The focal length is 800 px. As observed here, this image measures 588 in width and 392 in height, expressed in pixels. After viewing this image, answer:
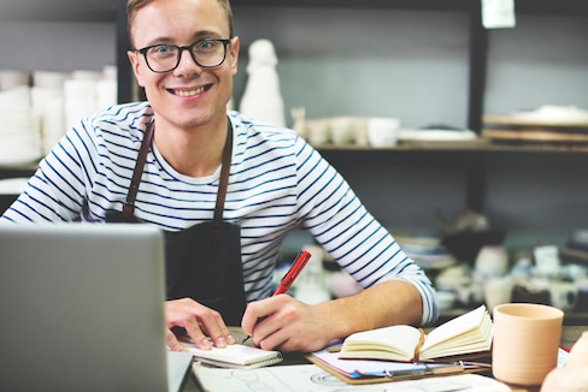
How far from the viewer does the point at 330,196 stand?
1740 mm

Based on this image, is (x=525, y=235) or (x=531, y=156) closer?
(x=531, y=156)

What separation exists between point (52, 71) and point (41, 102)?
0.35m

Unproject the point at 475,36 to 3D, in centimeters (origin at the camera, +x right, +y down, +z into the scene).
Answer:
(64, -57, 282)

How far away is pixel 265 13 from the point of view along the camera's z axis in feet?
9.28

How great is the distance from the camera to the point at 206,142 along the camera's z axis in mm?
1679

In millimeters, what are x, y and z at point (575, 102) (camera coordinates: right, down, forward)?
(1039, -345, 2930)

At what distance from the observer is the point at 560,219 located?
2.96 m

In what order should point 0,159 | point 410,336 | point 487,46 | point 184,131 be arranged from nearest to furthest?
1. point 410,336
2. point 184,131
3. point 0,159
4. point 487,46

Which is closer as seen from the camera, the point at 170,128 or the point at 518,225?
the point at 170,128

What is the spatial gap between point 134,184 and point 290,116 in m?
1.25

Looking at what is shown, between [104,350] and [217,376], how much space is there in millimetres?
225

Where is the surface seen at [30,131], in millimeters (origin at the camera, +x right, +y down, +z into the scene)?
(-798, -195, 2469)

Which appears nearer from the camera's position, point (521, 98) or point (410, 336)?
point (410, 336)

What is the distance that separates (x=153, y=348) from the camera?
95 centimetres

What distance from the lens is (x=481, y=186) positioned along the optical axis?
2.87 metres

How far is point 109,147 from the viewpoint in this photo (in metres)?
1.71

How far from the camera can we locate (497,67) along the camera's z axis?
9.51 ft

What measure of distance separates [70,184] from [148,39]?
0.35 metres

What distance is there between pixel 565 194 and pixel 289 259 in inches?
42.6

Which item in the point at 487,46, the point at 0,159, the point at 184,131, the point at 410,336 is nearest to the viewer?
the point at 410,336

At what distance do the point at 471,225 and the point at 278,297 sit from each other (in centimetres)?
161

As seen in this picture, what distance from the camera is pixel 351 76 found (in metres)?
2.88
